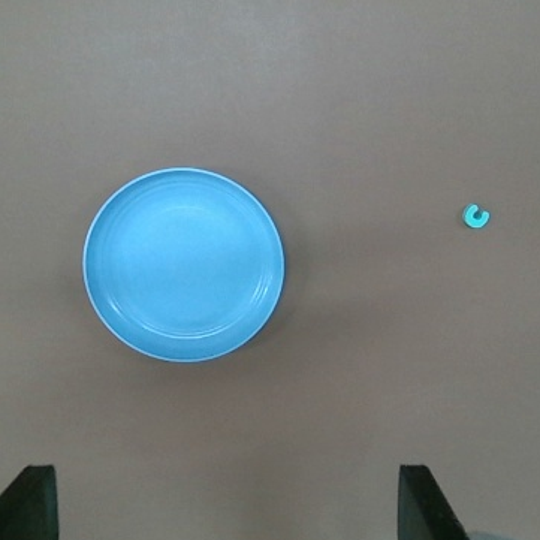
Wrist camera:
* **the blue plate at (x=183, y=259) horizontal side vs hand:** left
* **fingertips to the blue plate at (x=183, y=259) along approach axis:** 43.5 cm
